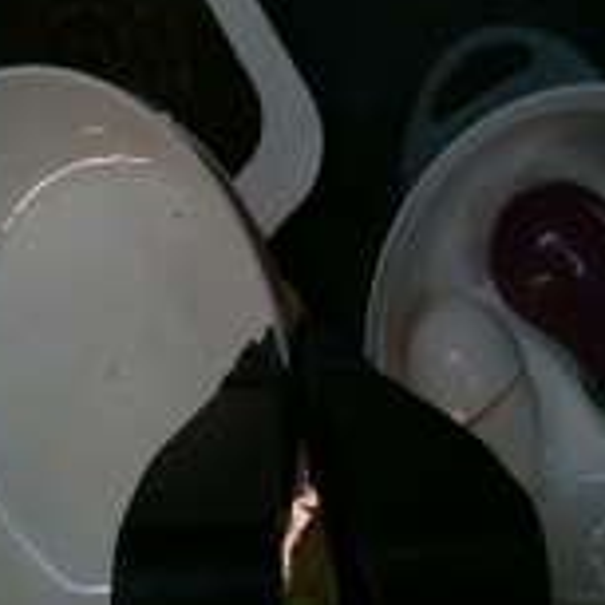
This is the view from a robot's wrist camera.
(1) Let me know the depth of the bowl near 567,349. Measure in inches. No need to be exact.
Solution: About 8 inches
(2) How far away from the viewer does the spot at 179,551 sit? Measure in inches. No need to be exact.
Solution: About 3 inches
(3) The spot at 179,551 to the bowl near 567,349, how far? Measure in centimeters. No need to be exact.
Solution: About 16 centimeters
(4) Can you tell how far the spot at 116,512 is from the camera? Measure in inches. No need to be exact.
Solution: About 6 inches
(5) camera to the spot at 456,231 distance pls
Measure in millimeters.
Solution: About 201 millimeters
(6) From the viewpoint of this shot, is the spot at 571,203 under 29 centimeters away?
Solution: Yes
